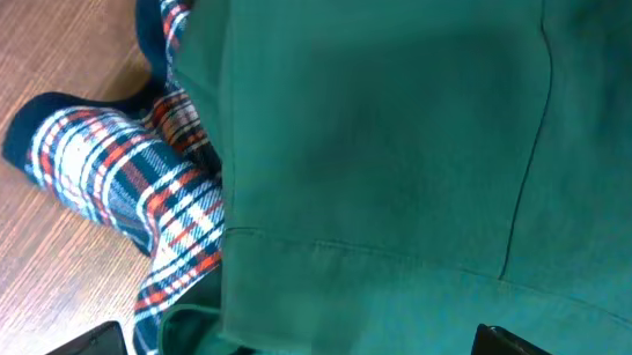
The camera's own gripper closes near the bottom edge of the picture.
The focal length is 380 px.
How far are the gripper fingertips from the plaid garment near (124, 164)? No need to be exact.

about 6 inches

